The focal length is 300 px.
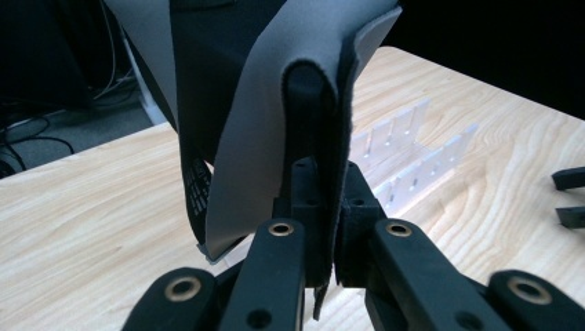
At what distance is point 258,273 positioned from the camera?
59mm

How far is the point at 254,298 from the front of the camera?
0.175 feet

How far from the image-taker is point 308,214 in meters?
0.080

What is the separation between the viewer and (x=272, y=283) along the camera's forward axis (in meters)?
0.056

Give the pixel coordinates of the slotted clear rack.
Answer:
(414, 151)

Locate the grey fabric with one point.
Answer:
[262,138]

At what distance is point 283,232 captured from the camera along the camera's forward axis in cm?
7.3

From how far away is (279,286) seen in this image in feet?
0.184
